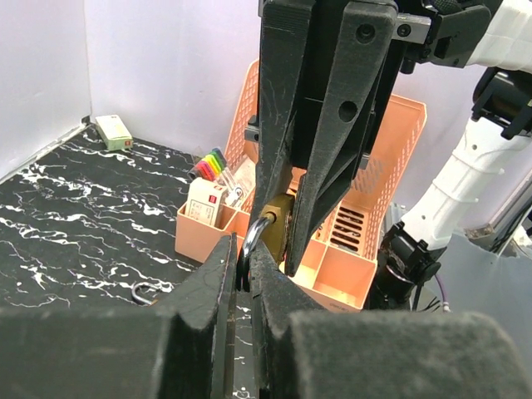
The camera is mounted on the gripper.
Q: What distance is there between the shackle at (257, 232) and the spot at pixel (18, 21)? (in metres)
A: 0.755 metres
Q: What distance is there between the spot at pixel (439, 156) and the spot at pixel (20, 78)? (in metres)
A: 0.881 metres
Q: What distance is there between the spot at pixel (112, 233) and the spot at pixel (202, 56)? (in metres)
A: 0.429 metres
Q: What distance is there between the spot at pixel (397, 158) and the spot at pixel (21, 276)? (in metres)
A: 0.693 metres
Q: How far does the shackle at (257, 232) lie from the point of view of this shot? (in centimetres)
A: 14.0 centimetres
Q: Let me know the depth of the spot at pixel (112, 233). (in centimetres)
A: 62.7 centimetres
